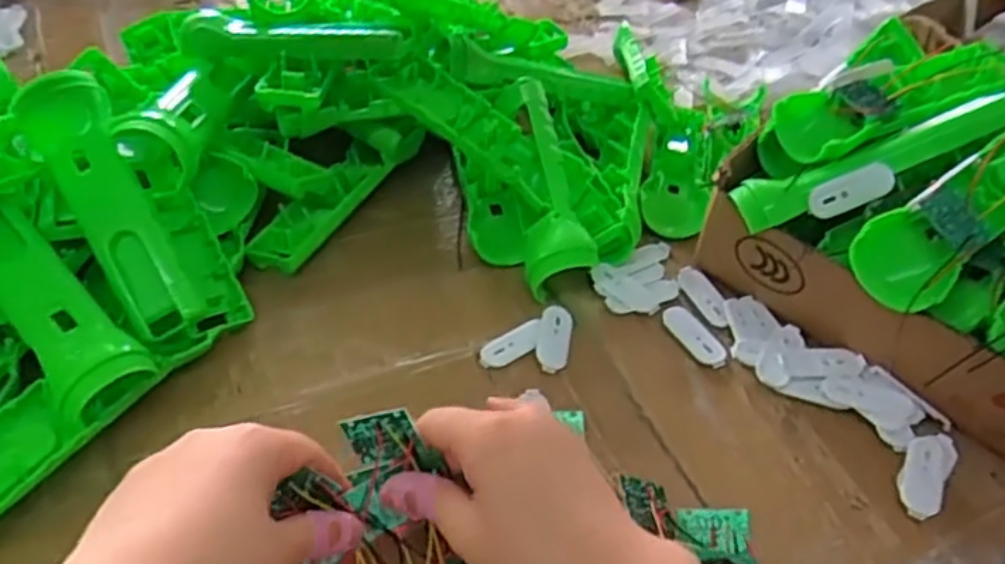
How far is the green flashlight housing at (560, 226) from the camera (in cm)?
55.9
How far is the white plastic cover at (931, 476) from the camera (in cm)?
44.2
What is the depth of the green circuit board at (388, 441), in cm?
37.1
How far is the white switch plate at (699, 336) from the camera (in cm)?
50.5
